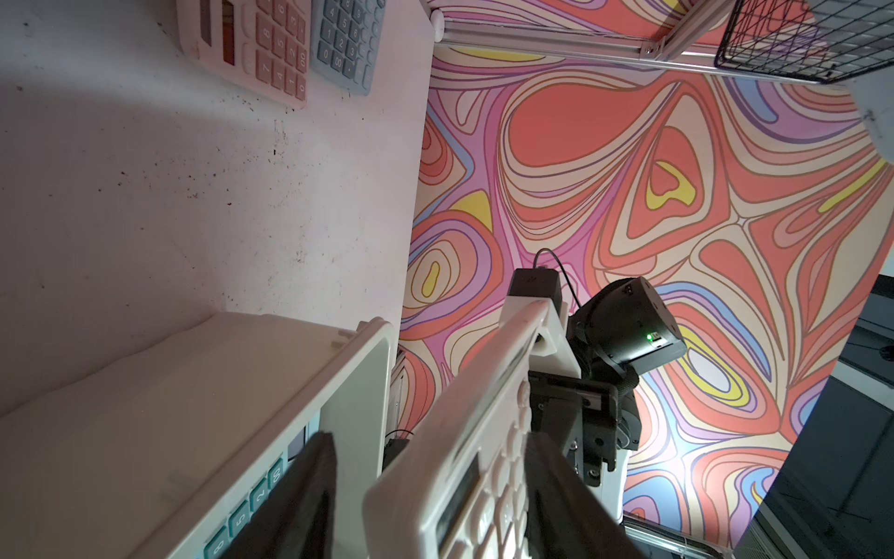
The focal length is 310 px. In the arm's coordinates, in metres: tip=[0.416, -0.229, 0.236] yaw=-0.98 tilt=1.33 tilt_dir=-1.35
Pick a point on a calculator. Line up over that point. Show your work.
Calculator: pixel (346, 26)
Where the gripper would land: (449, 452)
Offset right in the picture ≈ 0.325 m, ignoring height (the point only appears left of the landing spot because of the viewpoint)
Offset up in the picture ≈ 0.031 m
Picture right, in the arm's axes = (cos(yaw), sin(yaw)) = (cos(-0.98), sin(-0.98)) = (0.557, -0.830)
Picture up, in the arm's axes = (-sin(yaw), cos(yaw)) = (0.830, 0.557)
Move = offset right × picture right + offset up × picture up = 0.325 × (0.557, -0.830) + 0.031 × (0.830, 0.557) = (0.207, -0.252) m
New position = tip + move = (0.416, -0.229) + (0.207, -0.252) = (0.623, -0.481) m
Distance to move = √(0.207² + (-0.252)²) = 0.326 m
Lined up already (within 0.02 m)? 0.326 ≥ 0.02, so no
